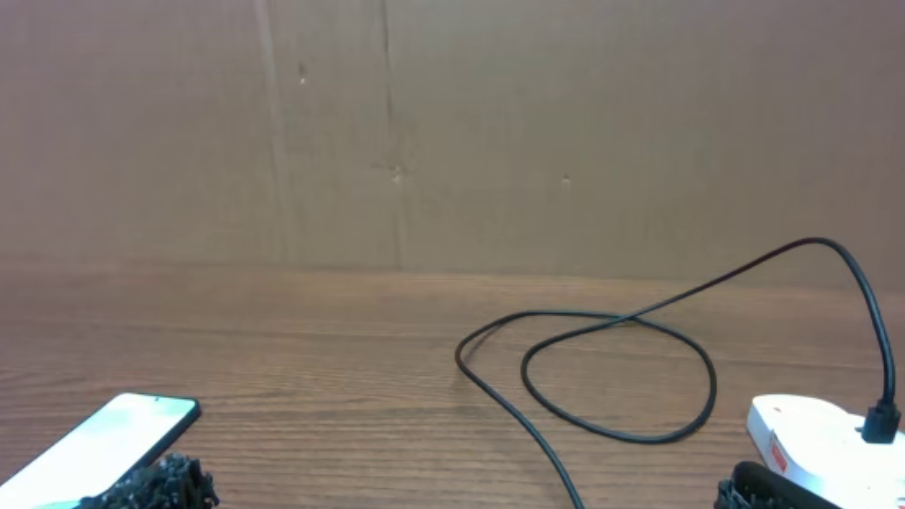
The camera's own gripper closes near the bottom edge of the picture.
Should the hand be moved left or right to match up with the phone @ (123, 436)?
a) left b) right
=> a
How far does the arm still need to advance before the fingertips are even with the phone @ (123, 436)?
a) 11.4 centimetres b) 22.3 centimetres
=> b
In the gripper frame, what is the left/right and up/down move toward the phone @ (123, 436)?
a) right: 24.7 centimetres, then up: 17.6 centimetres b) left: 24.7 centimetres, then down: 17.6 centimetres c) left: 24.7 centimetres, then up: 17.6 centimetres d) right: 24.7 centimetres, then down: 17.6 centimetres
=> b
